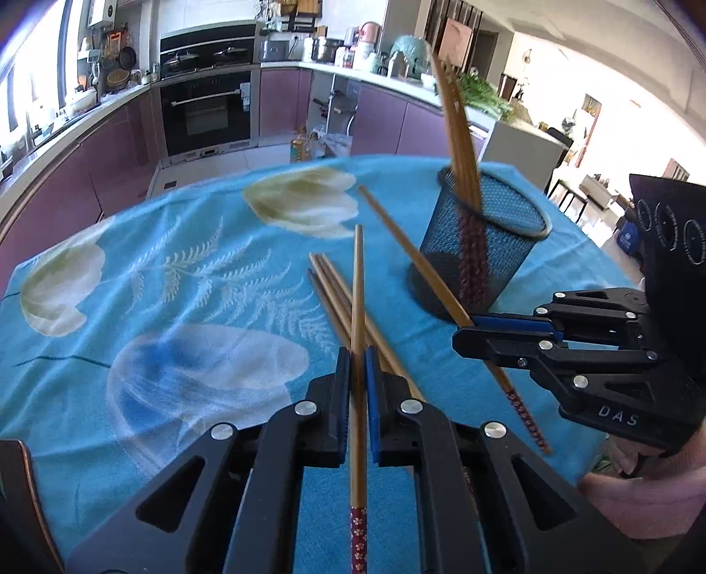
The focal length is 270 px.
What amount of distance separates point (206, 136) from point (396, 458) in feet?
7.981

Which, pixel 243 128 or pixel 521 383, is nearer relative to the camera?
pixel 521 383

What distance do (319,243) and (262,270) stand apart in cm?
5.8

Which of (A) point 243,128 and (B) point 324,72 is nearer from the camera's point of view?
(B) point 324,72

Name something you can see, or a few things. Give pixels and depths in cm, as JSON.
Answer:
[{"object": "bamboo chopstick", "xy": [358, 287], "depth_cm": 15.4}, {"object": "oven", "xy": [208, 111], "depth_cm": 157.9}, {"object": "blue flowered cloth", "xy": [177, 318], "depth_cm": 16.6}]

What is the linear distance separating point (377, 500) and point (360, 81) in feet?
5.118

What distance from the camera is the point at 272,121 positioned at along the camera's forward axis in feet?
6.340

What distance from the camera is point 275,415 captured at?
75 mm

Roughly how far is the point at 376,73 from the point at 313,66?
27.86 inches

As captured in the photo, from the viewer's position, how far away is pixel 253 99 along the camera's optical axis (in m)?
1.698

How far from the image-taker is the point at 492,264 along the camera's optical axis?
162 millimetres

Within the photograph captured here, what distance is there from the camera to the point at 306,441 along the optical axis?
6.9 centimetres

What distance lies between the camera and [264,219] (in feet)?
0.816

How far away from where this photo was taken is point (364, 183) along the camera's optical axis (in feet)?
1.028

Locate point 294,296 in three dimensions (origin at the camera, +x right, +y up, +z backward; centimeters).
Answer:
(-4.5, -0.7, -19.9)

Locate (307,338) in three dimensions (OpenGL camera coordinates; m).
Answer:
(-0.032, -0.035, -0.178)

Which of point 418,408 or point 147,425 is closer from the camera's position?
point 418,408

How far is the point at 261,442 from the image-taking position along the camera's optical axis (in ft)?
0.207
